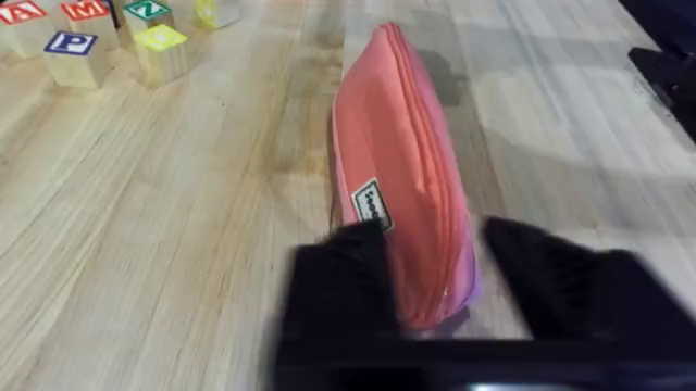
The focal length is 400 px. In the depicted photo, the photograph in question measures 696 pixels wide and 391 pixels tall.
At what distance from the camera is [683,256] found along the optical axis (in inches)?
12.27

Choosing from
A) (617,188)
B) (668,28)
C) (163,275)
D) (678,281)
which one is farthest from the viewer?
(668,28)

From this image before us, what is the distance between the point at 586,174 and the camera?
14.01 inches

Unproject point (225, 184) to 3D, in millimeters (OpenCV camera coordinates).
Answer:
(-84, -11, 278)

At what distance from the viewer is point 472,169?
332 mm

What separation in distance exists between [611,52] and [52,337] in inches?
25.88

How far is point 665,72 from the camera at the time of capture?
0.484 m

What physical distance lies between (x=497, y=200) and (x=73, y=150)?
0.314 meters

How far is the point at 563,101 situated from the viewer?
0.428 meters

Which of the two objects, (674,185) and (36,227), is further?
(674,185)

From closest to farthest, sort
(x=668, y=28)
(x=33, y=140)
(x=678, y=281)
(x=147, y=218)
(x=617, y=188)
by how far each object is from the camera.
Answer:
1. (x=147, y=218)
2. (x=33, y=140)
3. (x=678, y=281)
4. (x=617, y=188)
5. (x=668, y=28)

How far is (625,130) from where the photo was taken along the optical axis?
0.412m

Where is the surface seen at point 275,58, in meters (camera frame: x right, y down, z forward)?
(-0.067, -0.137, 0.383)

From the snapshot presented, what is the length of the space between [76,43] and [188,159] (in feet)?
0.415

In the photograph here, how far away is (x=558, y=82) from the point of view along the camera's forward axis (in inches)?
17.78

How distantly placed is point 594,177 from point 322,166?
24.6 centimetres

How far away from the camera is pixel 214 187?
0.274 m

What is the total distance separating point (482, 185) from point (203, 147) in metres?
0.220

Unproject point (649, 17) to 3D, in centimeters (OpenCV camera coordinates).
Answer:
(47.3, -28.2, 61.4)

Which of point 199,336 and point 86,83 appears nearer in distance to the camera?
point 199,336

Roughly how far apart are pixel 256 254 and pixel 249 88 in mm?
169

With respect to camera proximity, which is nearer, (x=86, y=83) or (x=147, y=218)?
(x=147, y=218)

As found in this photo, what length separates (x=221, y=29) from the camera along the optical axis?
15.68 inches
